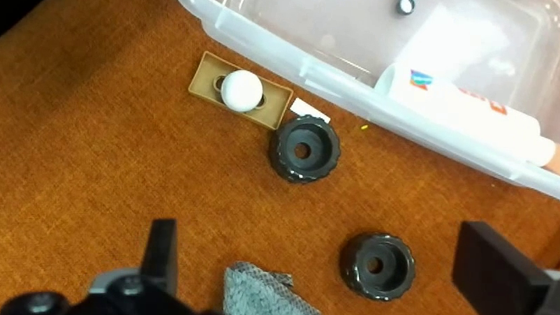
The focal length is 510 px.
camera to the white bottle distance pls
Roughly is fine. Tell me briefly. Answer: Looks like 424 mm.
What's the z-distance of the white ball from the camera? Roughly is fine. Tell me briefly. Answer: Roughly 433 mm from the viewpoint.
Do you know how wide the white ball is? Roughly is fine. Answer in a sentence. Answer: I'd estimate 37 mm.
